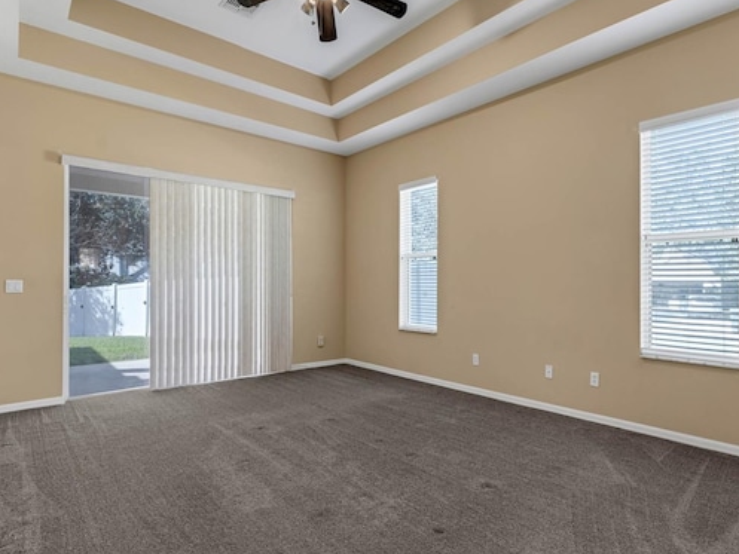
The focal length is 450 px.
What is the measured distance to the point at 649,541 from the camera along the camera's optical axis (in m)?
1.94

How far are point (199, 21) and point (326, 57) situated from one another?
1.25 m

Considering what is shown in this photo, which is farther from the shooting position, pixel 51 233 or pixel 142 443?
pixel 51 233

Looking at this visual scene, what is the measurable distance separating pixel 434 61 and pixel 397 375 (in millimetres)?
3609

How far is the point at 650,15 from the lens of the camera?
2981mm

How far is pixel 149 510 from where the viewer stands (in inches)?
93.6

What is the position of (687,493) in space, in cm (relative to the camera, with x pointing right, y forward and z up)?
(178, 237, -122)

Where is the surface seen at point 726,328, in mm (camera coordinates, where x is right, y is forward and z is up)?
(2499, 2956, -364)

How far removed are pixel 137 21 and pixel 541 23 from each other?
3486mm

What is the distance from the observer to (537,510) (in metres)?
2.25

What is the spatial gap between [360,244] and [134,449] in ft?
12.6

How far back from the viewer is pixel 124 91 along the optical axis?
454 centimetres

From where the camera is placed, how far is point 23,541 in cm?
213

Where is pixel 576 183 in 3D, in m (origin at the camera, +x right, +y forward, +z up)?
(1.82, 3.81, 0.82)

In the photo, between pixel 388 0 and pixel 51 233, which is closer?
pixel 388 0

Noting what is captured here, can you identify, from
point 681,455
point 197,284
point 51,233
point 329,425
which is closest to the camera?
point 681,455

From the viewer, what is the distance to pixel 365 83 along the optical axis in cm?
486

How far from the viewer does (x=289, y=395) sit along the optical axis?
4.74 metres

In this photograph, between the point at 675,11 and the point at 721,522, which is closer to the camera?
the point at 721,522

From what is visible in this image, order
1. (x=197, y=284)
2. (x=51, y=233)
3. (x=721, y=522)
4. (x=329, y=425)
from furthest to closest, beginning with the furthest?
(x=197, y=284) → (x=51, y=233) → (x=329, y=425) → (x=721, y=522)

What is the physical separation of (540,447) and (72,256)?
4.92m

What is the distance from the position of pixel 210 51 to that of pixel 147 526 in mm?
4144

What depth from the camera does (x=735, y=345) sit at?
291 centimetres
